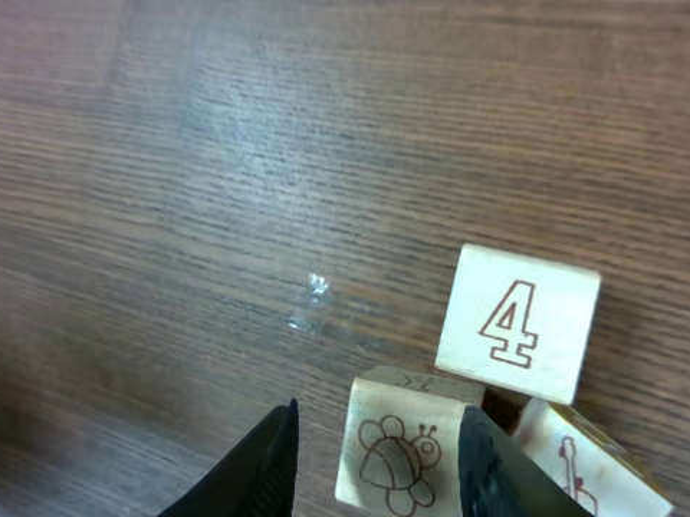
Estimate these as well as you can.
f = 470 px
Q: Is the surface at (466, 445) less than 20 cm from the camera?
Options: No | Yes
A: Yes
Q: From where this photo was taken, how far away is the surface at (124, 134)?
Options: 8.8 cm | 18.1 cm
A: 18.1 cm
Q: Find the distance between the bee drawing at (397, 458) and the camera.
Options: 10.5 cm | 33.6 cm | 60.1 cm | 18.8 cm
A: 10.5 cm
